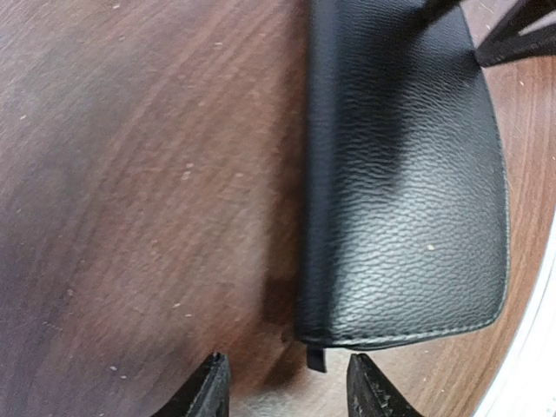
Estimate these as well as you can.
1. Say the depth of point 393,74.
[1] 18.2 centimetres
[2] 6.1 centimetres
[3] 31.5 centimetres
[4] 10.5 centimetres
4
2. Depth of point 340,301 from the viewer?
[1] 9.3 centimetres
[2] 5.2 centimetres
1
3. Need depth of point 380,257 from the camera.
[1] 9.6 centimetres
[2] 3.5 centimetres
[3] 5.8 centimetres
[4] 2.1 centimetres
1
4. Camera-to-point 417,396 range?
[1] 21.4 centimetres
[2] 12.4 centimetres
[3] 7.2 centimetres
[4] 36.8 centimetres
2
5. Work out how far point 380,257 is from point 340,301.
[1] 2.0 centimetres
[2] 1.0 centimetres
1
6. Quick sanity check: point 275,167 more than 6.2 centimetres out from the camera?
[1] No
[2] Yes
2
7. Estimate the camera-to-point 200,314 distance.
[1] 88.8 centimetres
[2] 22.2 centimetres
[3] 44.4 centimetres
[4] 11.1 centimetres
4
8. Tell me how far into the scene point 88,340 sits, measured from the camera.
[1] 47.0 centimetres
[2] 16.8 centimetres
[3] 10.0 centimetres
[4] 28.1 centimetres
3
